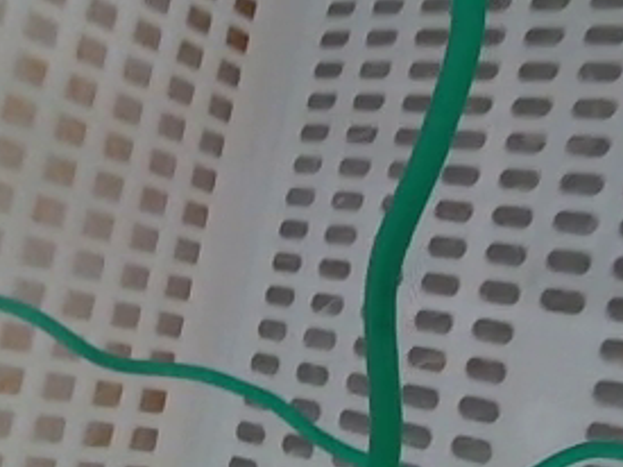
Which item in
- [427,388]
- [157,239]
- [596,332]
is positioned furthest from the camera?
[157,239]

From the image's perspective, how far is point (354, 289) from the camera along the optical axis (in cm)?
23.5

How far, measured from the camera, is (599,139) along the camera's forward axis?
210 millimetres

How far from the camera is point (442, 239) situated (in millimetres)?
227

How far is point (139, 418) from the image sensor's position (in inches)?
9.46

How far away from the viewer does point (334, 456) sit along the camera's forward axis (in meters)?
0.23

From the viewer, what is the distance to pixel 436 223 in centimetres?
22.7

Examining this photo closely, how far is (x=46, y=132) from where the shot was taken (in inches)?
8.59

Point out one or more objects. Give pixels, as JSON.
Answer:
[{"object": "green cable", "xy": [417, 166]}]

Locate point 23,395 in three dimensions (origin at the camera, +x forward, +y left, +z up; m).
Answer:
(0.217, 0.069, -0.039)

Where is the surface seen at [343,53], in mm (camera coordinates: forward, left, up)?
(256, -9, 52)

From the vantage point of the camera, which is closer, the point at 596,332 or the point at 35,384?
the point at 596,332

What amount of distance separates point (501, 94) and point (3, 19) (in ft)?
0.40

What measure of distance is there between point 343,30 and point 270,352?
0.09 metres

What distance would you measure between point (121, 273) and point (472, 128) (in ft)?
0.32

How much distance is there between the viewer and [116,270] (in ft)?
0.77

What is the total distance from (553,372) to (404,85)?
0.288 feet

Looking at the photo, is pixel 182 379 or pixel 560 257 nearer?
pixel 560 257
